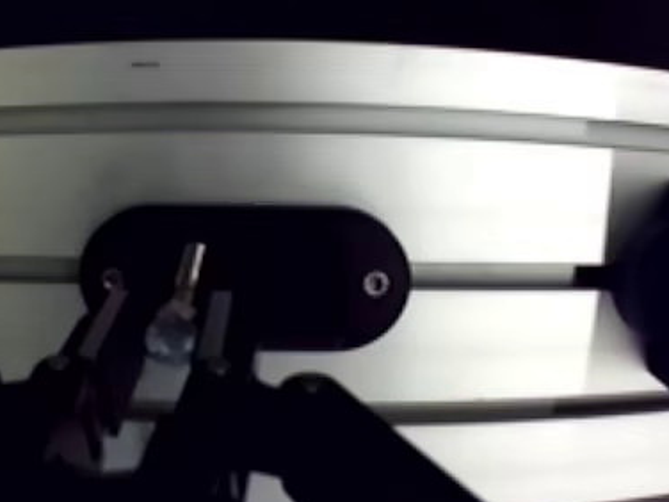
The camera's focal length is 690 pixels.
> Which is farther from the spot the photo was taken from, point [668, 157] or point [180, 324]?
point [668, 157]
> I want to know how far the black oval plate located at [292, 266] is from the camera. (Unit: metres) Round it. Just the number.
0.21
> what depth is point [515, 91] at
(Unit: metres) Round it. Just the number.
0.21
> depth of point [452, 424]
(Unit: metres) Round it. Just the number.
0.24
